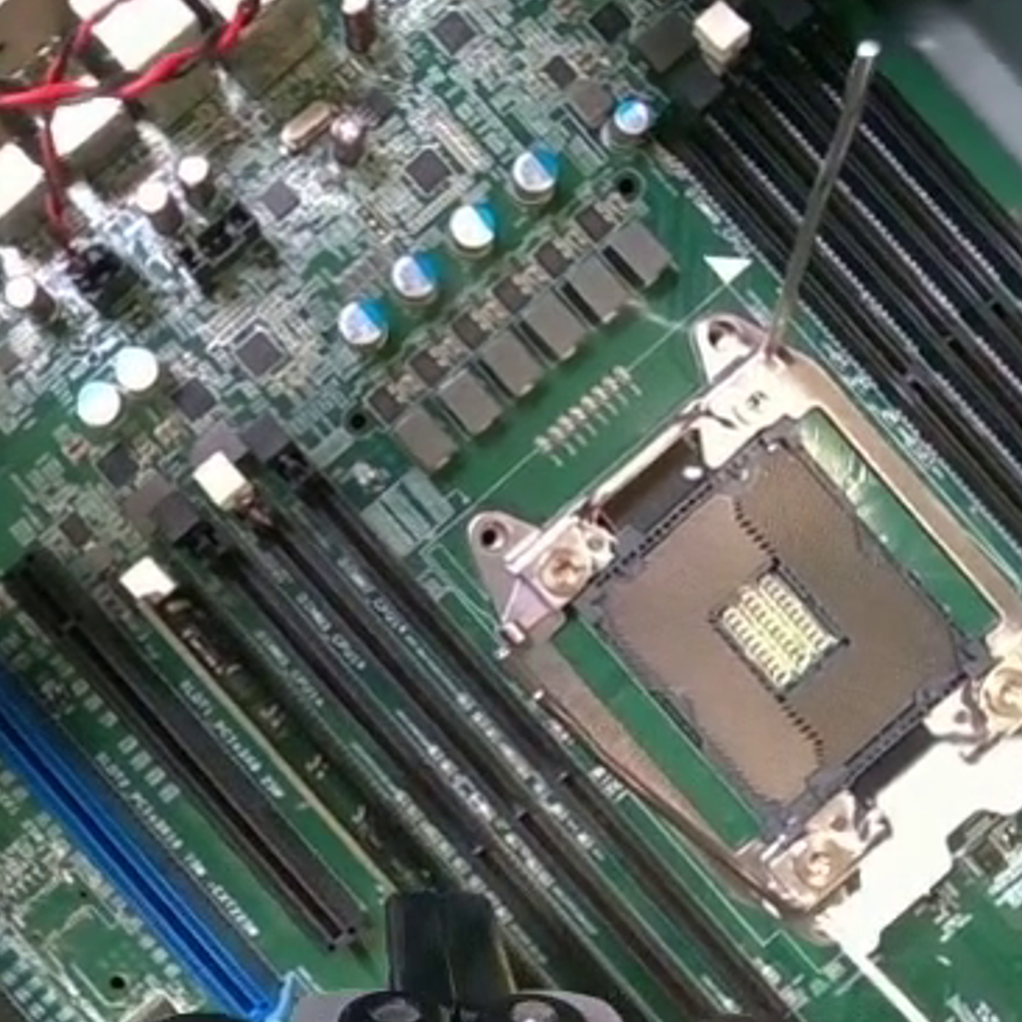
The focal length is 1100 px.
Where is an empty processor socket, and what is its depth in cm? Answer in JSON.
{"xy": [766, 624], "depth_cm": 20.3}
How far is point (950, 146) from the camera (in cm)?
20.4
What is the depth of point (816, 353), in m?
0.20
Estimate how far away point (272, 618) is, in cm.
20.0
